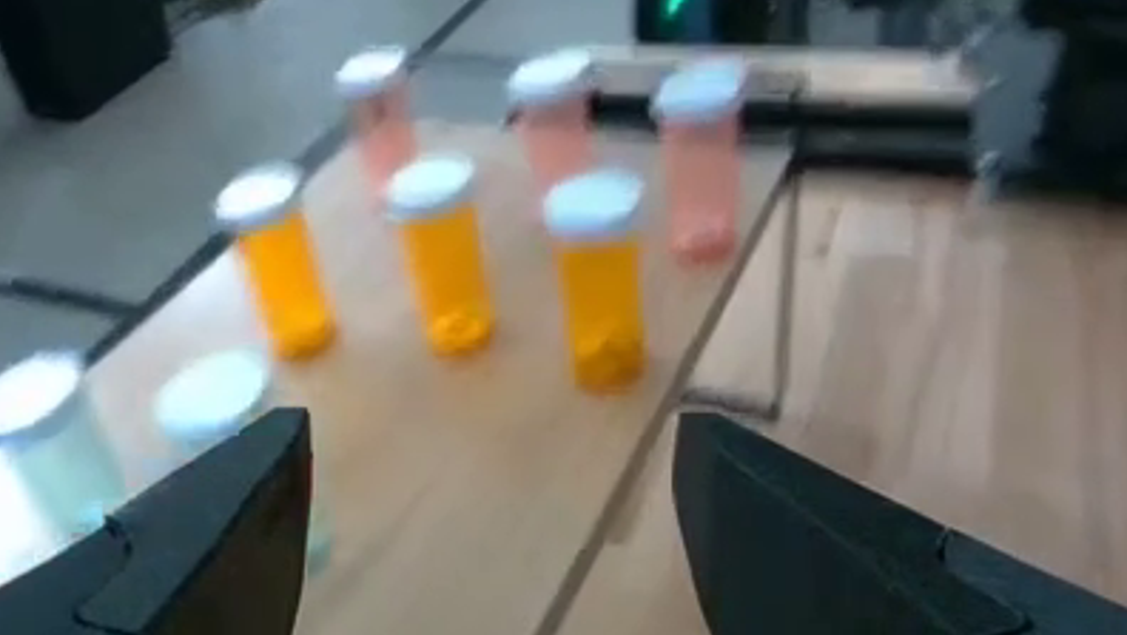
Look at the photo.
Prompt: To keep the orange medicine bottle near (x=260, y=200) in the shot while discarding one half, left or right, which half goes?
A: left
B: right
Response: B

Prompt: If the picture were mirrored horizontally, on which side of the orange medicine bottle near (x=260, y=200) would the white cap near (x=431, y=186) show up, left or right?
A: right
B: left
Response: B

